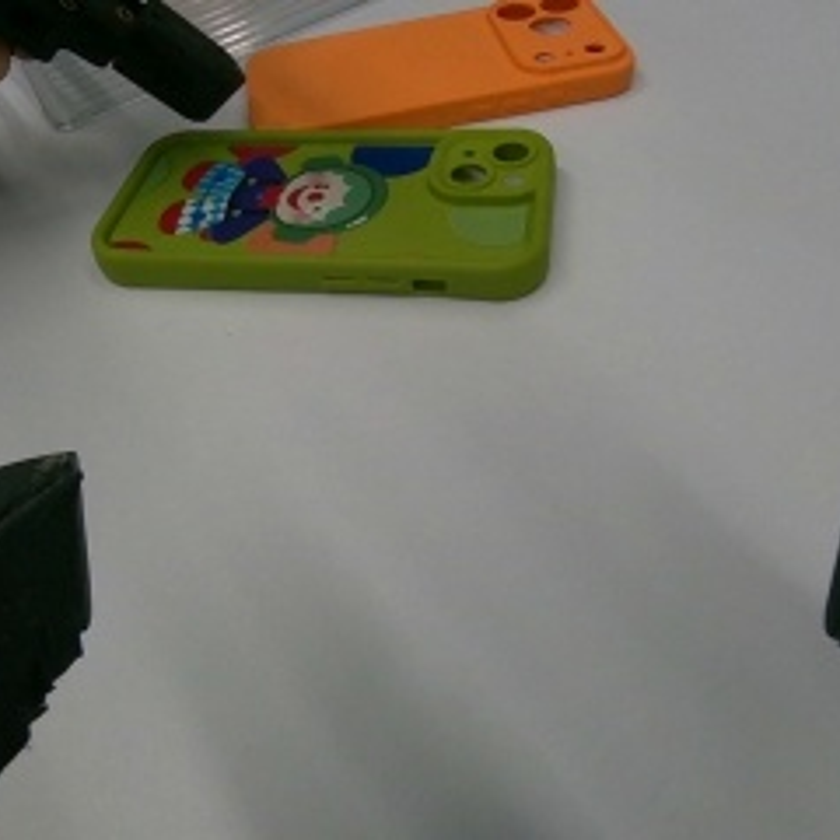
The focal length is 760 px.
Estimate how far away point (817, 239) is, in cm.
23.4
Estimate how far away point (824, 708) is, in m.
0.151
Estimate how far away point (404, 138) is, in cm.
27.2
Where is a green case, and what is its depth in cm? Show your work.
Position in the image: (390, 211)
Endpoints: (103, 215), (551, 215)
Span in pixels = 551 - 103 = 448 px
Real span: about 15.3 cm
Depth = focal length * real span / span in pixels = 760 * 15.3 / 448 = 26.0 cm
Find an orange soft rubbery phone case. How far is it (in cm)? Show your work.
Position in the image: (519, 57)
Endpoints: (250, 102), (619, 38)
Span in pixels = sqrt((619 - 250)^2 + (102 - 38)^2) = 375 px
Real span: about 14.9 cm
Depth = focal length * real span / span in pixels = 760 * 14.9 / 375 = 30.2 cm
